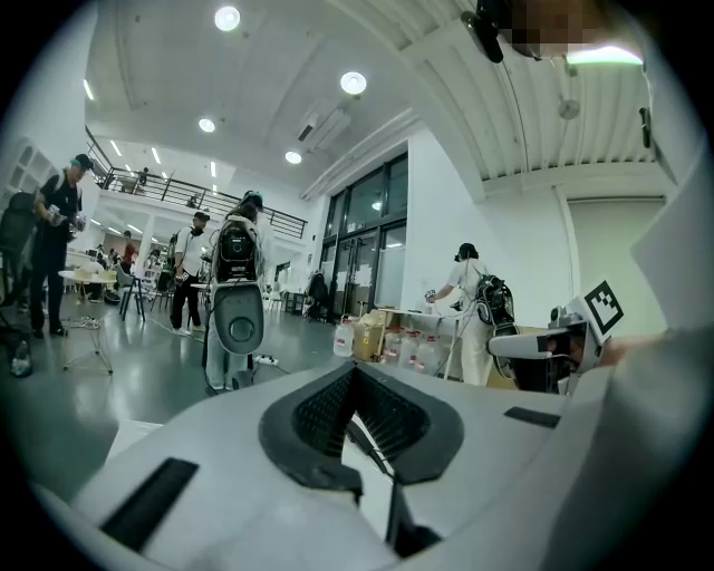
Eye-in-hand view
The stand seen at column 233, row 322 has a depth from the camera of 0.93 m.
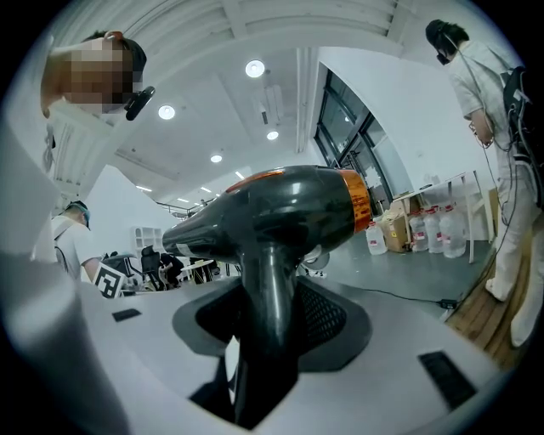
The surface at column 337, row 127 has a depth from the camera of 3.75 m.
